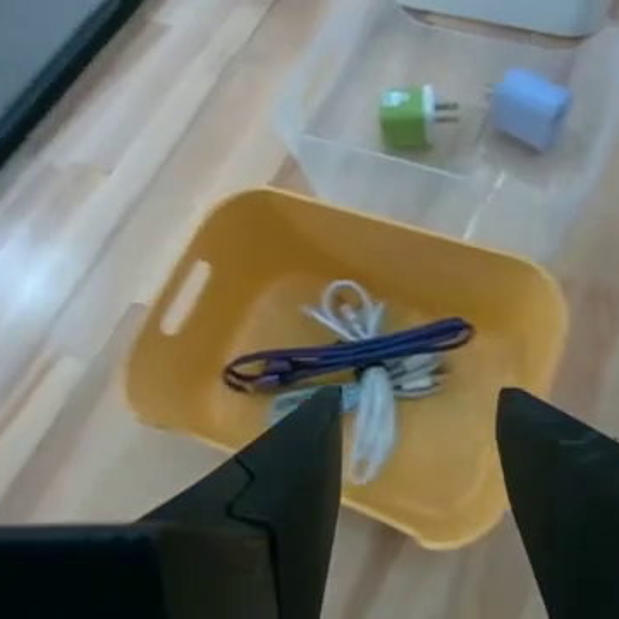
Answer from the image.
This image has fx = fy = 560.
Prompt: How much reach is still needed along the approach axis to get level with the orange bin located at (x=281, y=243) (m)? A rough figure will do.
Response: 0.25 m more.

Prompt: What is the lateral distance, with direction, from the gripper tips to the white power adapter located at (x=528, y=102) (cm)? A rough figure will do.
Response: It comes to 9 cm to the right.

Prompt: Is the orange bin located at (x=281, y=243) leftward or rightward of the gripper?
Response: Left, that's it.

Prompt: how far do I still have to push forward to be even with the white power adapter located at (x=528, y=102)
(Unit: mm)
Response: Still 301 mm.

